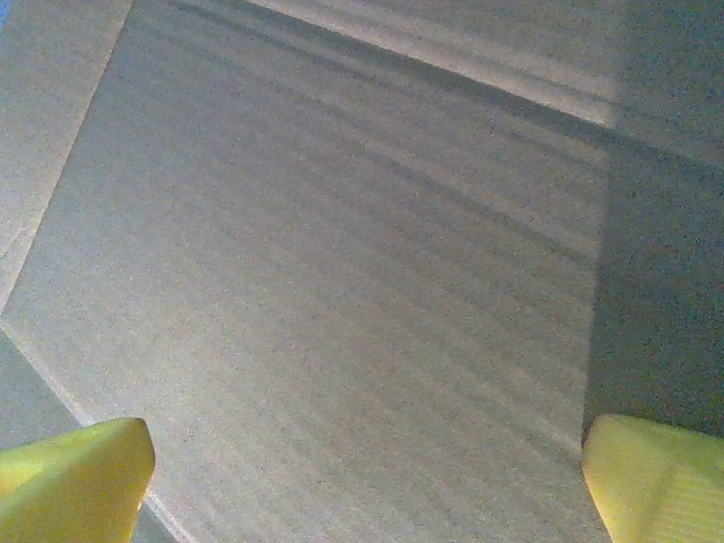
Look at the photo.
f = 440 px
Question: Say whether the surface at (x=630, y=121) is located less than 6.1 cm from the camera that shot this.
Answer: no

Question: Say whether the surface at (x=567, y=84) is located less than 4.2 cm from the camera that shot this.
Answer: no

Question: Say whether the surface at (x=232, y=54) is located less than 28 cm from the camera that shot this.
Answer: yes

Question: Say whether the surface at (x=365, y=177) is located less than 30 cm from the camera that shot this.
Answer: yes

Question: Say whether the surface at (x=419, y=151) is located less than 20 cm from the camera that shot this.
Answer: yes

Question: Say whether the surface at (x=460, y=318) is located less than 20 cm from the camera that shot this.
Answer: yes

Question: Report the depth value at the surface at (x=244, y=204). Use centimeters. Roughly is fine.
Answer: 14 cm

